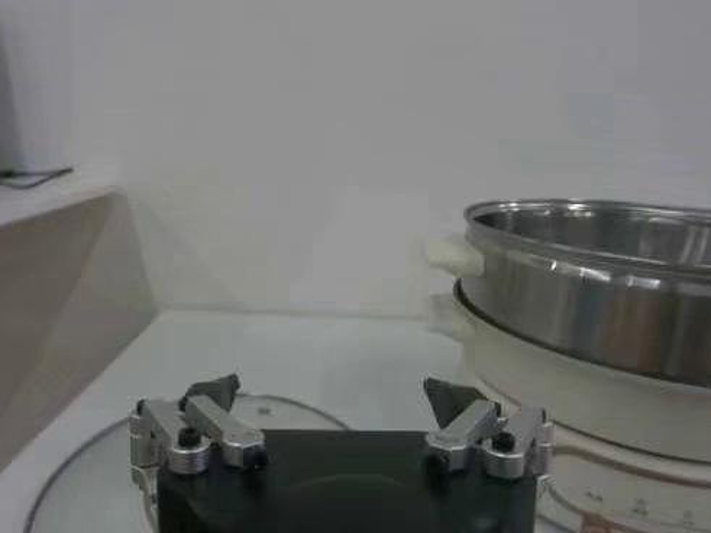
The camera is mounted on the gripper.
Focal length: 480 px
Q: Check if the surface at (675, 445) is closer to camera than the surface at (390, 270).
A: Yes
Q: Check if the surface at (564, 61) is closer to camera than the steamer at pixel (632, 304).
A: No
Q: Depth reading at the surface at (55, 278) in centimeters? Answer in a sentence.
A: The range from the camera to the surface at (55, 278) is 74.5 cm.
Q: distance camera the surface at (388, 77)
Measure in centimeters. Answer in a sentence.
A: The surface at (388, 77) has a depth from the camera of 67.4 cm.
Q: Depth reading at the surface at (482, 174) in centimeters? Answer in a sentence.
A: From where the picture was taken, the surface at (482, 174) is about 70.9 cm away.
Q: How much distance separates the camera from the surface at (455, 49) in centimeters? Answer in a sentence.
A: From the lens, the surface at (455, 49) is about 66.6 cm away.
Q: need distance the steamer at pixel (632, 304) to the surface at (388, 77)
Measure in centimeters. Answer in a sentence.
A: In the real scene, the steamer at pixel (632, 304) and the surface at (388, 77) are separated by 47.8 cm, point to point.
